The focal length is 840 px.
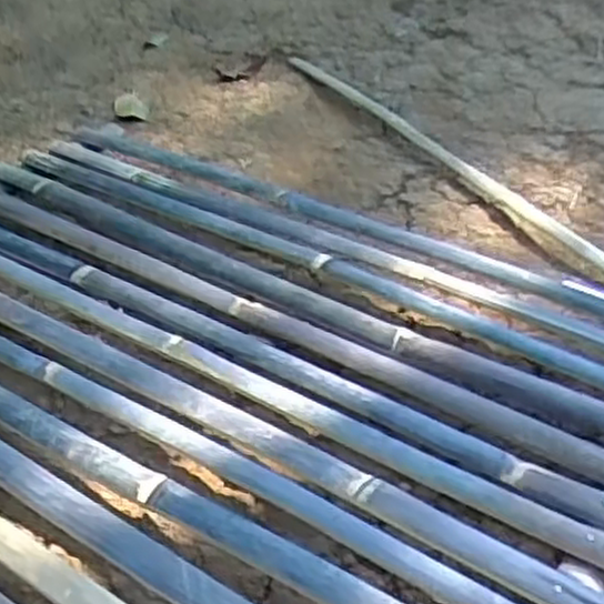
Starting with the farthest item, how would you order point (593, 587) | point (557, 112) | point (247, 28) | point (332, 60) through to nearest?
point (247, 28) > point (332, 60) > point (557, 112) > point (593, 587)

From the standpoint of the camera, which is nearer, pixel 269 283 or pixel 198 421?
pixel 198 421

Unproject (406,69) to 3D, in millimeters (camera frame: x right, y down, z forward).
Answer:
(188, -417, 1539)

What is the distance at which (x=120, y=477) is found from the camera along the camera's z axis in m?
0.689

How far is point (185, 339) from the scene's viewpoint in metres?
0.826

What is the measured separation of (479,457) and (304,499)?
157mm

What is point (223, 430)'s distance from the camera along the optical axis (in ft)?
2.375

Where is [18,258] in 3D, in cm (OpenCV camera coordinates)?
(-32.8, -5.1, 96.6)

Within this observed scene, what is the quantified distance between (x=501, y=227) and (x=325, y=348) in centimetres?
37.5

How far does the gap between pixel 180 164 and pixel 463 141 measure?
42.5cm

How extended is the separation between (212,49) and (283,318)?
0.928 m

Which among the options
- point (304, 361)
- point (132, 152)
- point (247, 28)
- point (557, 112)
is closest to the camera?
point (304, 361)

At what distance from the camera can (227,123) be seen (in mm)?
1327

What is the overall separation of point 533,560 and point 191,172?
72.1cm

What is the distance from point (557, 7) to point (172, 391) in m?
1.395

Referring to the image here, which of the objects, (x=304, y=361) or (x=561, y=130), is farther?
(x=561, y=130)

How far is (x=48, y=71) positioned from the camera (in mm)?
1518

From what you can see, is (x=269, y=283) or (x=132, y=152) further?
(x=132, y=152)

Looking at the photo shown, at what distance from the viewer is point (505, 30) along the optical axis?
1.679m

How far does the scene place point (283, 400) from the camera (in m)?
0.758

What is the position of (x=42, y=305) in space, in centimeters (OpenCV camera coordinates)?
(-27.8, 0.4, 89.3)

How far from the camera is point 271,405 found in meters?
0.760

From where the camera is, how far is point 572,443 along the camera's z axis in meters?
0.734
